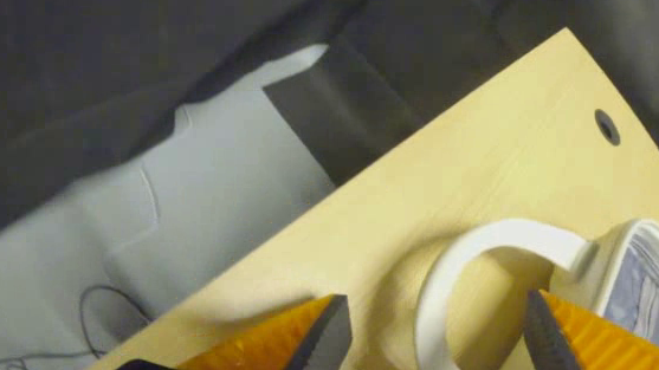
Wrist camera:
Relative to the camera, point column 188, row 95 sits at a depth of 42.6 inches.
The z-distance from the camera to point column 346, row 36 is 49.6 inches.
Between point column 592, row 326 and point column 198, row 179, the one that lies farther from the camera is point column 198, row 179.
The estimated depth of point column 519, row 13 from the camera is 30.5 inches.
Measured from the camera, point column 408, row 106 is 46.9 inches away.
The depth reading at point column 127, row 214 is 37.5 inches.
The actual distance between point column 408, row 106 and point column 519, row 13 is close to 20.0 inches.
